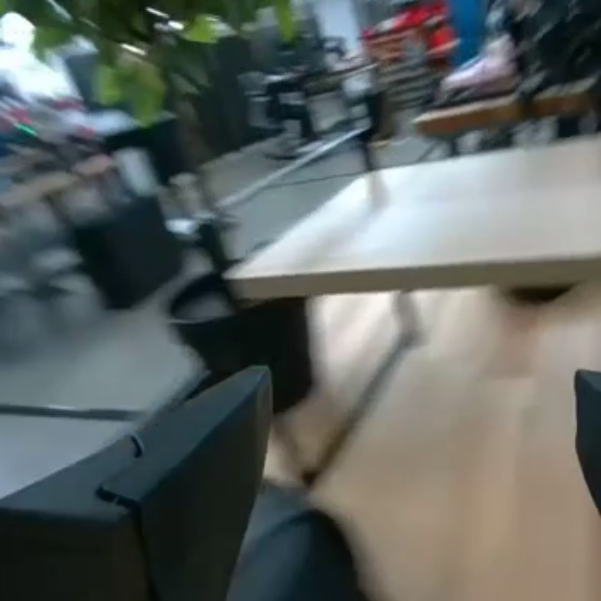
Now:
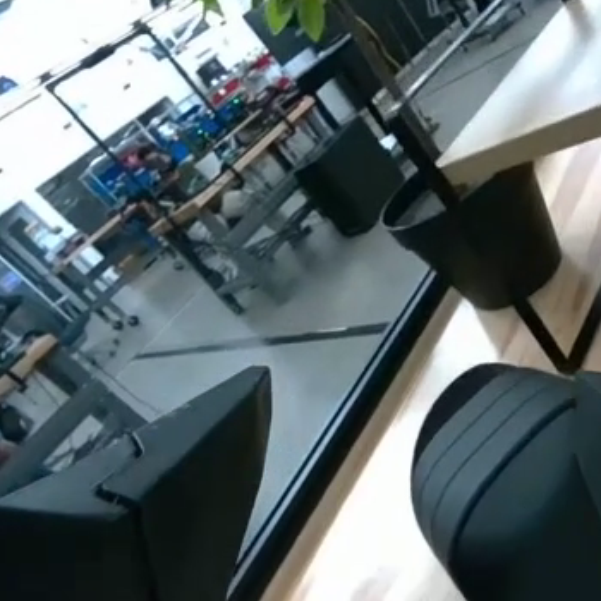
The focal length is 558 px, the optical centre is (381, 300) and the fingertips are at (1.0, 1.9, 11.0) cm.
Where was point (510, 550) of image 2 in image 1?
out of view
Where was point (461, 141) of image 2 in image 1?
[257, 262]
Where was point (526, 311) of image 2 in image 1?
[278, 425]
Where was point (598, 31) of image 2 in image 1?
[389, 206]
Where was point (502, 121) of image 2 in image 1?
[295, 255]
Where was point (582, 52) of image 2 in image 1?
[372, 219]
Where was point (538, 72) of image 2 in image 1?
[334, 223]
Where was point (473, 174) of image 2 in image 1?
[260, 293]
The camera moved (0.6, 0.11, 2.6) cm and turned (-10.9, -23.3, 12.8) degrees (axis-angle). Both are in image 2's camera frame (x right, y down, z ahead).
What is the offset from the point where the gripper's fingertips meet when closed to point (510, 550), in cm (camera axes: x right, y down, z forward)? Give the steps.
Match in image 1: out of view, so can't triangulate
Depth ≈ 18.8 cm
Right of the camera = (x − centre x) × depth ÷ focal length = (510 − 381) × 18.8 ÷ 558 = 4.3 cm
Down from the camera = (y − centre y) × depth ÷ focal length = (550 − 300) × 18.8 ÷ 558 = 8.4 cm
Offset = (right, down, depth) − fingertips = (4.3, 8.4, 18.8) − (1.0, 1.9, 11.0) = (3.3, 6.5, 7.8) cm
Between the fingers? no
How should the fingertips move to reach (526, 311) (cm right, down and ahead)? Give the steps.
Match in image 1: (278, 425)
Lens distortion: small
Corrected for the turn = (278, 425) rotated by (10.9, 23.3, -12.8) degrees = (525, 311)
Disparity in x = 525 − 526 = -1 px, too small to triangulate
Depth ≈ 30.8 cm
Right of the camera = (x − centre x) × depth ÷ focal length = (526 − 381) × 30.8 ÷ 558 = 8.0 cm
Down from the camera = (y − centre y) × depth ÷ focal length = (311 − 300) × 30.8 ÷ 558 = 0.6 cm
Offset = (right, down, depth) − fingertips = (8.0, 0.6, 30.8) − (1.0, 1.9, 11.0) = (7.0, -1.3, 19.8) cm
Between the fingers? no
